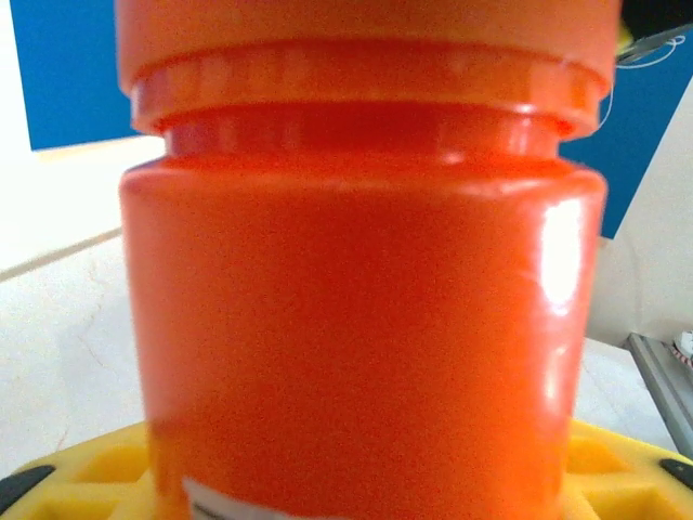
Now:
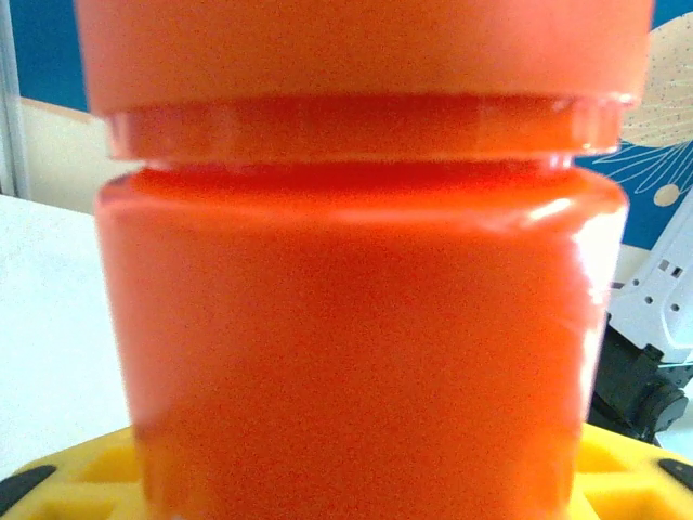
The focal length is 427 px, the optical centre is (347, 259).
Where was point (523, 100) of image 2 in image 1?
moved
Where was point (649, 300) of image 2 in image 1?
out of view
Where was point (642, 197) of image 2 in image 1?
out of view
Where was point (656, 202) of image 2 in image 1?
out of view
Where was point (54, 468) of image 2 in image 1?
on the gripper
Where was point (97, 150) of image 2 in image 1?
hidden
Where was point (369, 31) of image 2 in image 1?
out of view
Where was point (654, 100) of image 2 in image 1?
out of view
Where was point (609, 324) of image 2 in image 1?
out of view
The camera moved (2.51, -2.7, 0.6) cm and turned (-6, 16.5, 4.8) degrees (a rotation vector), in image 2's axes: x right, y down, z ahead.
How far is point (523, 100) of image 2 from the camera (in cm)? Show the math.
Match in image 1: it moved, so can't triangulate
Estimated depth ≈ 4.8 cm
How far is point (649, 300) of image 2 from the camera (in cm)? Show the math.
Match in image 1: out of view, so can't triangulate
Estimated depth ≈ 33.7 cm
